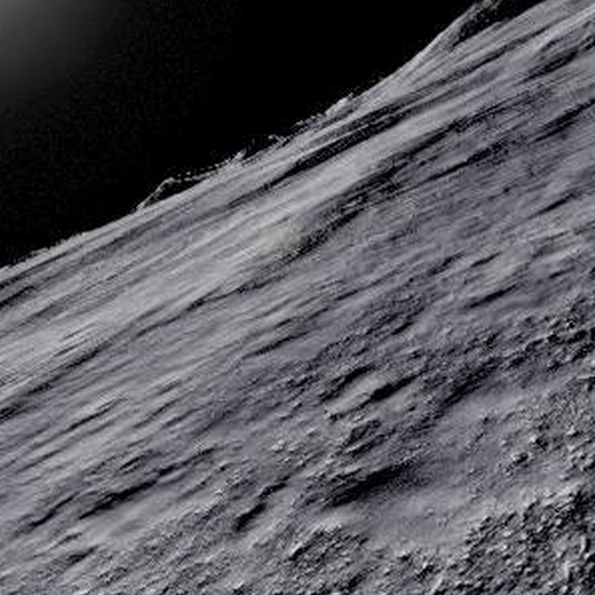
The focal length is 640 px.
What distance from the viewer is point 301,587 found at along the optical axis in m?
5.20

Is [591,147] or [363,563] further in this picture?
[591,147]

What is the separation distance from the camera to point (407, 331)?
9461 mm

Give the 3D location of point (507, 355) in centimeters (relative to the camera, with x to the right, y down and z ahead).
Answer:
(250, 69, 728)

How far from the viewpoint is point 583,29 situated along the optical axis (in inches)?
1533

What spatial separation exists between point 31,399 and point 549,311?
14.6 meters

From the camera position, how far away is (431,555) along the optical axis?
480 cm

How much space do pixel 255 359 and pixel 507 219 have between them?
582cm

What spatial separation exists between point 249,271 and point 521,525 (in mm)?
15656

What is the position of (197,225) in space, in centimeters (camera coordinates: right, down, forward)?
(-626, -460, 4384)

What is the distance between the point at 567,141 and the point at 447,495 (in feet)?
45.6

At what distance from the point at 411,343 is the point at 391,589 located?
4.65 m

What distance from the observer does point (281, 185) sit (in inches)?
1691

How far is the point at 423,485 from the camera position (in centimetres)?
570

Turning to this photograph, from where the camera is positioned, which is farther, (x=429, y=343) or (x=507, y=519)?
(x=429, y=343)

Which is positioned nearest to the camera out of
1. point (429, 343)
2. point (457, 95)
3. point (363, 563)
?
point (363, 563)

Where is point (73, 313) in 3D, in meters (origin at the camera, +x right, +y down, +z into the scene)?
(-10.48, 0.89, 32.57)

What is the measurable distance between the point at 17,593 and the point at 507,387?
6.03m

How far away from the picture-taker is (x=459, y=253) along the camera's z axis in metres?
12.0

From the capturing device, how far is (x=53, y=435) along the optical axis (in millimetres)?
13334

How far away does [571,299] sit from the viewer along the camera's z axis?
788 centimetres

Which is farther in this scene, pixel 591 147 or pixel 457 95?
pixel 457 95

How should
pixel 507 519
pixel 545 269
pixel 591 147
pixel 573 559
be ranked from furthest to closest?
pixel 591 147 → pixel 545 269 → pixel 507 519 → pixel 573 559
